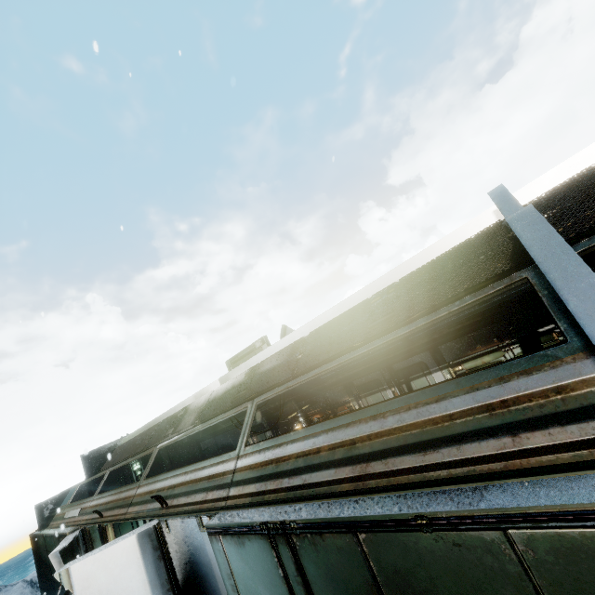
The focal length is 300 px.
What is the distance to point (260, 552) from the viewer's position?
8.43 ft

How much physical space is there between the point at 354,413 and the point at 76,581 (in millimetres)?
4598

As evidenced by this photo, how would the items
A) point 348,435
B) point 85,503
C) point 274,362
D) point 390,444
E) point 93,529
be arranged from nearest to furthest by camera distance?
point 390,444, point 348,435, point 274,362, point 93,529, point 85,503

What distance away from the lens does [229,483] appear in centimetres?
353

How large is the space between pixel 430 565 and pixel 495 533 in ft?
1.50

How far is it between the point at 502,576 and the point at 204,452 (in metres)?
18.7

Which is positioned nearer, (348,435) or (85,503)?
(348,435)

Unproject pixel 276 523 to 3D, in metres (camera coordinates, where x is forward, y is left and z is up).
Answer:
(2.40, 0.17, -1.83)

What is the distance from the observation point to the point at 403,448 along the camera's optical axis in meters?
2.12

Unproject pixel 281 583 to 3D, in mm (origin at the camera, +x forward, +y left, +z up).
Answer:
(2438, 133, -2342)

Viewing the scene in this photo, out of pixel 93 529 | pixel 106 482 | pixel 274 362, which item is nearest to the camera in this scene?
pixel 274 362

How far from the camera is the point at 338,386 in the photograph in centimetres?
1088

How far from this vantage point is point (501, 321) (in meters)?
8.34

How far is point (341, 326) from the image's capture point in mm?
4883

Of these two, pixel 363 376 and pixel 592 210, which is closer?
pixel 592 210

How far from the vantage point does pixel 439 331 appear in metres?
8.18

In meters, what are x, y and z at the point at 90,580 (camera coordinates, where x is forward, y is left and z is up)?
(3.96, 2.75, -3.76)

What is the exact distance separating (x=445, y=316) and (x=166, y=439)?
8096 mm

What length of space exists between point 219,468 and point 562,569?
11.7 feet

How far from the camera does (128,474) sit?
568 inches

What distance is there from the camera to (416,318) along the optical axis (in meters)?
3.57

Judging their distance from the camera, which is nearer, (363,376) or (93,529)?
(93,529)

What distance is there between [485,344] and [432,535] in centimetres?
847
